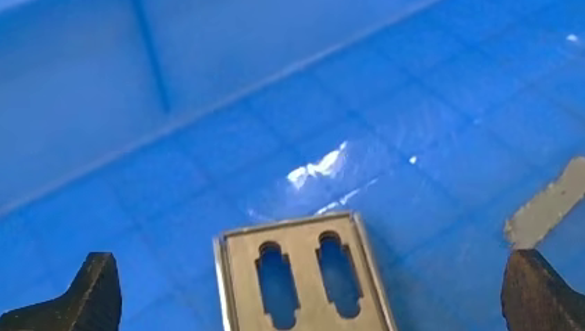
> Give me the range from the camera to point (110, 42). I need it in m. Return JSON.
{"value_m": 0.209}
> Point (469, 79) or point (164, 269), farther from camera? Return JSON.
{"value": "point (469, 79)"}
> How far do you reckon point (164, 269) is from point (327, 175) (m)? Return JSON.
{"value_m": 0.069}
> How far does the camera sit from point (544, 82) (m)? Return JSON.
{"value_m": 0.251}
